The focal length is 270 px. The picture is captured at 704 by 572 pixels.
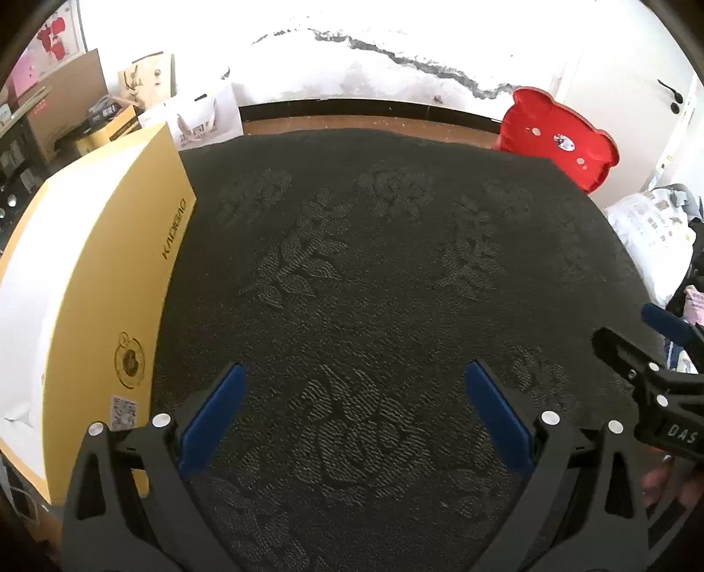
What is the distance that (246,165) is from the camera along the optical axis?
30.4 cm

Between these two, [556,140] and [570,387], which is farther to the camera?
[556,140]

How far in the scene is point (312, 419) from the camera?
164 mm

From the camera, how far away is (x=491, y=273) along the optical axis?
0.24 m

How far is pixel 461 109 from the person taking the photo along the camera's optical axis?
1277 millimetres

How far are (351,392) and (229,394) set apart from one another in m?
0.10

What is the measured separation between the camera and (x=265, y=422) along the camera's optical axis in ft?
0.53

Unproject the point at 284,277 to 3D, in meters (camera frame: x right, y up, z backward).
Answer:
(-0.057, 0.007, -0.220)

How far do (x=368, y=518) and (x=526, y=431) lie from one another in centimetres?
13.5

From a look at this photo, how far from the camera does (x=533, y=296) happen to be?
22.5 cm

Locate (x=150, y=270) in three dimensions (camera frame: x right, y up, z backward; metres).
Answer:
(-0.165, 0.013, -0.175)

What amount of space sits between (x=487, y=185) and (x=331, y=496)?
14.95 inches

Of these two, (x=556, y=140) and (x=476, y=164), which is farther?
(x=556, y=140)

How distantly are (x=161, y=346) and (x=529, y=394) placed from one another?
1.013ft

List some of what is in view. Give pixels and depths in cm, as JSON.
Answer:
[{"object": "yellow box", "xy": [131, 281], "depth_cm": 14.8}, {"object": "dark embossed tablecloth", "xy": [375, 263], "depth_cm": 23.3}]

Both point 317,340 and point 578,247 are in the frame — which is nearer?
point 317,340

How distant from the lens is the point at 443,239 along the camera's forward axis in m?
0.25

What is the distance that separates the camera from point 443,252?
24.5 cm
